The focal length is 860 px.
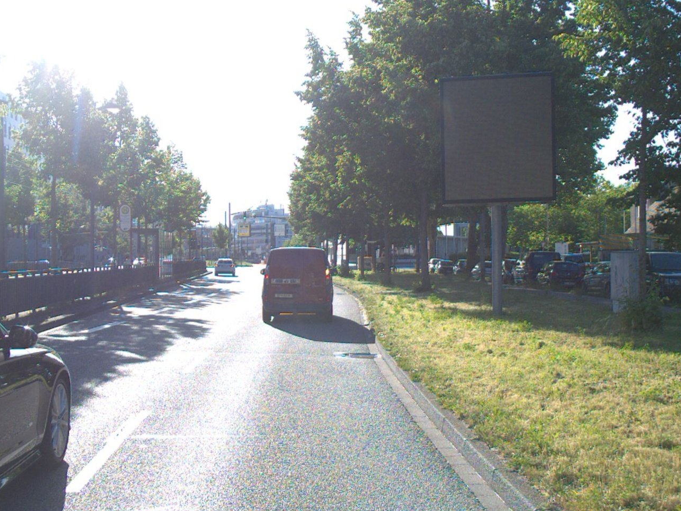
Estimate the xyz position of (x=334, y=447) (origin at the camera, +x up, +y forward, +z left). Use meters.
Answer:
(-1.55, 7.28, 0.05)

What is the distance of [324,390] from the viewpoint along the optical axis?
419 inches

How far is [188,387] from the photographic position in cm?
1042

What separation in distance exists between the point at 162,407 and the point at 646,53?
1001 cm

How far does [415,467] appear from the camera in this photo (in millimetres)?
6796

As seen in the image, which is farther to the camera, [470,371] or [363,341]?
[363,341]

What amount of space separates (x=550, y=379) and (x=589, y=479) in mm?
3866

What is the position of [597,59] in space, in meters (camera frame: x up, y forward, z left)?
(3.24, 15.22, -4.45)

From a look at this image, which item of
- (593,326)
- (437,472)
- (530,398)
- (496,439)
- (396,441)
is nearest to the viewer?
(437,472)

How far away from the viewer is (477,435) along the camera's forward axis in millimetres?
7308

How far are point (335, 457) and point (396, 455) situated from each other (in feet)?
1.87

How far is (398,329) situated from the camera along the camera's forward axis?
55.3 feet

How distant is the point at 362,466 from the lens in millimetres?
6582

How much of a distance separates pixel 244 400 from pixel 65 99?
52.2ft

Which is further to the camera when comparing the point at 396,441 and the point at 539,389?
the point at 539,389

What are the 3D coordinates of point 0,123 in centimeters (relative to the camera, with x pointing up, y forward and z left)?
(228, 1516, 613)

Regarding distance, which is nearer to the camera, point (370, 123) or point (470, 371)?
point (470, 371)

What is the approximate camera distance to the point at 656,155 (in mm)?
16443

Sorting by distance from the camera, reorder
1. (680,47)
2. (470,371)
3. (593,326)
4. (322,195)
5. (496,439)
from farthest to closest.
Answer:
(322,195) > (593,326) > (680,47) > (470,371) > (496,439)

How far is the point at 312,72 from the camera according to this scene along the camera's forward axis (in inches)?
1339

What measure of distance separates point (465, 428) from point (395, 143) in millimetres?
26999

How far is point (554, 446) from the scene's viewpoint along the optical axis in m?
6.57

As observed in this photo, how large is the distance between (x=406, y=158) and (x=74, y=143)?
1558 cm
